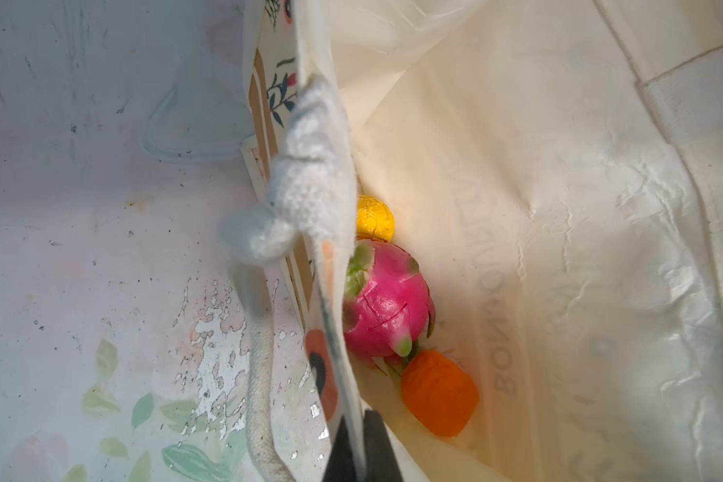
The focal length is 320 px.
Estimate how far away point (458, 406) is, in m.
0.254
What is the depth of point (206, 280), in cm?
31.3
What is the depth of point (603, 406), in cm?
20.9
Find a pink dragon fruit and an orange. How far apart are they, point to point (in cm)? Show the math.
Pink dragon fruit: at (384, 304), depth ≈ 24.3 cm
Orange: at (439, 391), depth ≈ 25.8 cm
Offset across the image ≈ 8.1 cm
Depth offset = 25.8 - 24.3 = 1.5 cm
Total distance = √(offset across the image² + depth offset²) = √(8.1² + 1.5²) = 8.2 cm
